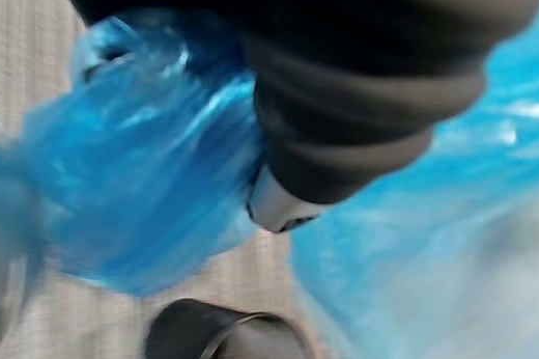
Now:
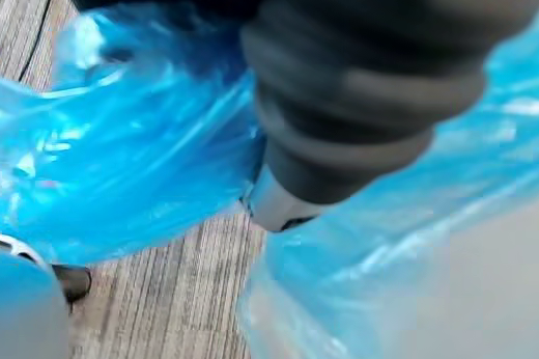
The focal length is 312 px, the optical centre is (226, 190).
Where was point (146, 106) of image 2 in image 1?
moved
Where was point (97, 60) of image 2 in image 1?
moved
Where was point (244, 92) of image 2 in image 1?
moved
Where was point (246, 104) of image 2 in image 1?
moved
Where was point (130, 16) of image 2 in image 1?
moved
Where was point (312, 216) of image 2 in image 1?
on the gripper
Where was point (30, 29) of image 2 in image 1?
out of view
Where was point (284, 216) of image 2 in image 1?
on the gripper
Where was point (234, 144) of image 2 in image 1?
moved
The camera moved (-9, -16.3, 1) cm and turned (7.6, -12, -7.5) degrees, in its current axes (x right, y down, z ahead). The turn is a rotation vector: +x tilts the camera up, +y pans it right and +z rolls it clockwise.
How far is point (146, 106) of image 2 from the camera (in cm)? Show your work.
In image 1: it moved, so can't triangulate
Depth by eye ≈ 7.6 cm
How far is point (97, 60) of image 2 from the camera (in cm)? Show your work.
In image 1: it moved, so can't triangulate
Depth by eye ≈ 7.4 cm
